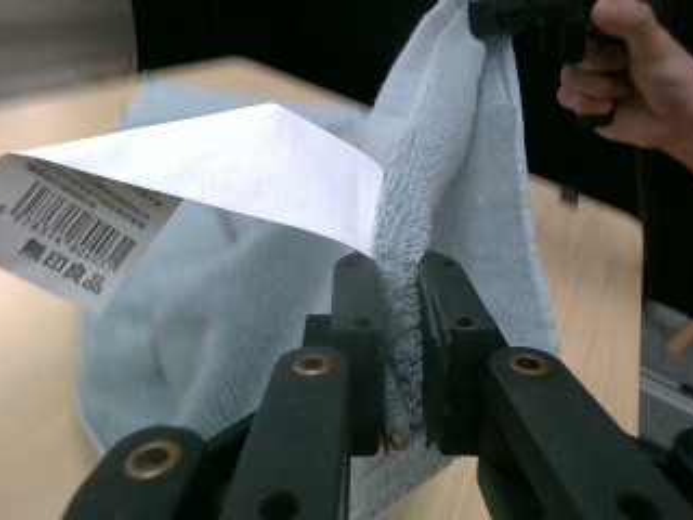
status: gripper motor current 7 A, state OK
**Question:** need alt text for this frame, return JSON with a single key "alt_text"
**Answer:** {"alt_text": "Black gripper jaws pinching a light blue towel with a white paper tag, above a wooden table"}

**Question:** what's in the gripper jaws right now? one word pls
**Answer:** Towel

**Question:** The white barcoded paper label at (x=204, y=185) closer than the point at (x=11, y=293)? Answer in JSON.
**Answer:** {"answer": true}

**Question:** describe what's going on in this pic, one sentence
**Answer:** A black gripper pinches a light blue towel with a white barcoded tag over a light wood table, while a hand holding a black device is visible at the upper right.

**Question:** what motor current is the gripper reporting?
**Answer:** 7 A

